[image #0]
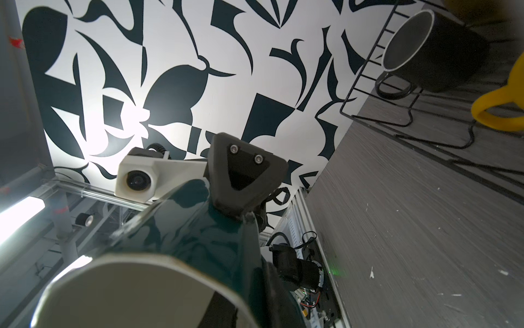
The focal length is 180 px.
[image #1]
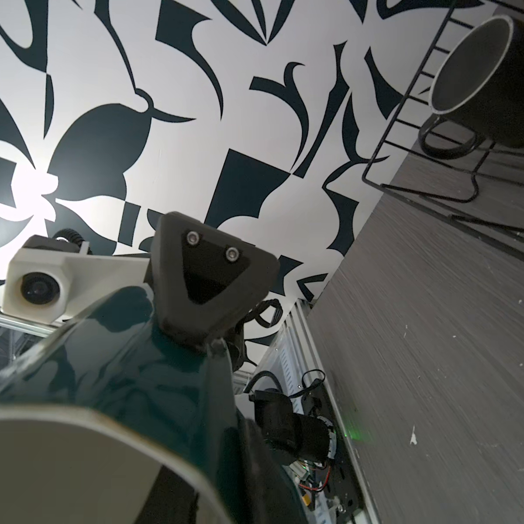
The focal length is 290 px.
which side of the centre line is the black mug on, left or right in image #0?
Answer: right
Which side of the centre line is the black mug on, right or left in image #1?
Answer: right
